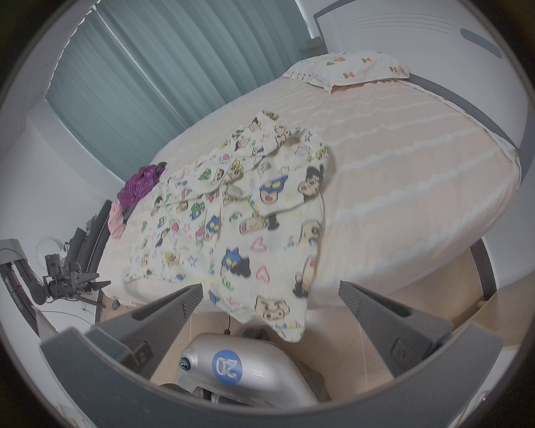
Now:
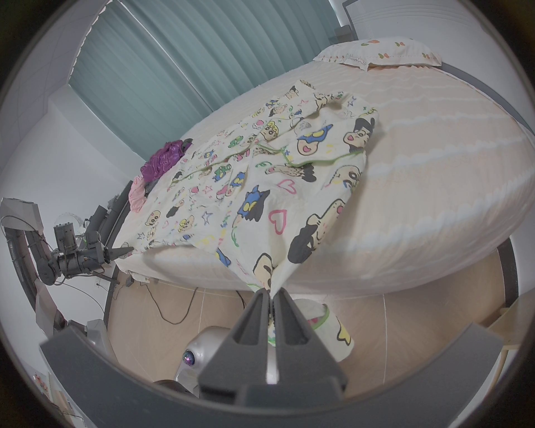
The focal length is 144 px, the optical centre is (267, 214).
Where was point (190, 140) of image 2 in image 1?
[164, 164]
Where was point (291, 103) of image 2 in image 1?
[254, 137]
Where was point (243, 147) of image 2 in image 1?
[213, 186]
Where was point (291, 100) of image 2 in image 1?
[254, 133]
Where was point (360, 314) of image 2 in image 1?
[335, 321]
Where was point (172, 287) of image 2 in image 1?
hidden
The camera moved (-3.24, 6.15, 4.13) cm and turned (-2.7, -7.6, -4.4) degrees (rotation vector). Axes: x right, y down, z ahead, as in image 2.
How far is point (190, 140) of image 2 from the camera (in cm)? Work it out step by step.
In image 1: (164, 164)
Lens distortion: too large to triangulate
Depth ≈ 74.7 cm
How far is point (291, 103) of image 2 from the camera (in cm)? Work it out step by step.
In image 1: (254, 137)
Lens distortion: too large to triangulate
Depth ≈ 30.6 cm
